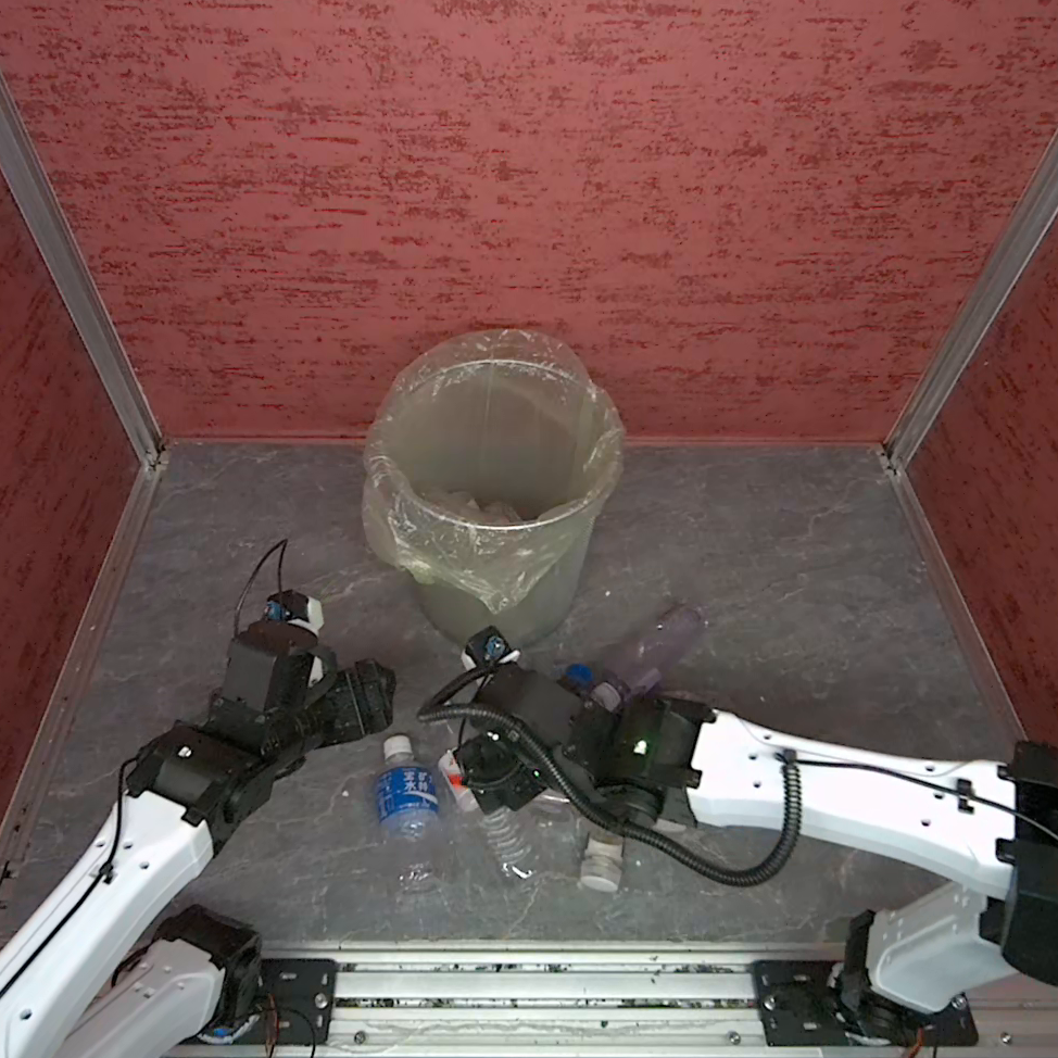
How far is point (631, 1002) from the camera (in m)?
0.77
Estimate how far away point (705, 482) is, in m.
1.19
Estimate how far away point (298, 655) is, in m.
0.62
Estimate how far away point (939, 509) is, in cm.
118.8
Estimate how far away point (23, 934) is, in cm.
46.1
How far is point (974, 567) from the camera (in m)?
1.10
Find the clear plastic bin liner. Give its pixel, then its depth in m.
(487, 448), 1.024 m
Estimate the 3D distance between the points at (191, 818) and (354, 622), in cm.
51.8
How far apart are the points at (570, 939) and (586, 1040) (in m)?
0.09
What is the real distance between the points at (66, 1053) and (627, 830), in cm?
39.7
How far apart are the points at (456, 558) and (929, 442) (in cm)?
84.0
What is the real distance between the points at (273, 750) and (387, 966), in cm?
32.2
